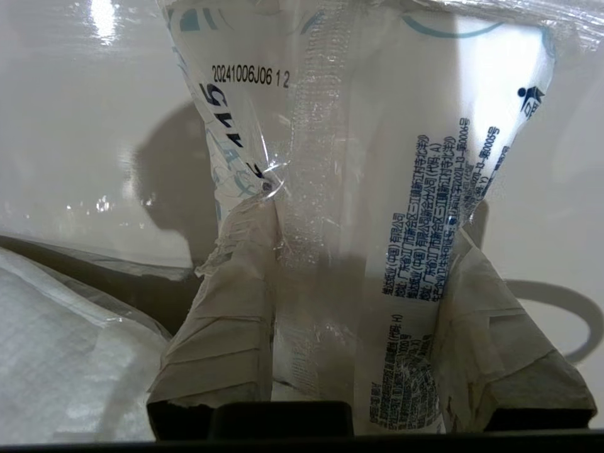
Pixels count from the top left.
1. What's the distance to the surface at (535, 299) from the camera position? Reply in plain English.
Along the camera's viewing axis, the surface at (535, 299) is 15.3 cm out.
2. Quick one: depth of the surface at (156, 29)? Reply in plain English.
The depth at the surface at (156, 29) is 12.0 cm.
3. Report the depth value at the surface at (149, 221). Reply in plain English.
The depth at the surface at (149, 221) is 15.3 cm.
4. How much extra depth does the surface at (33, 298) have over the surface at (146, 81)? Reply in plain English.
How much farther the surface at (33, 298) is than the surface at (146, 81) from the camera: 2.2 cm.
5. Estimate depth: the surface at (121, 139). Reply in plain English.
The depth at the surface at (121, 139) is 13.8 cm.
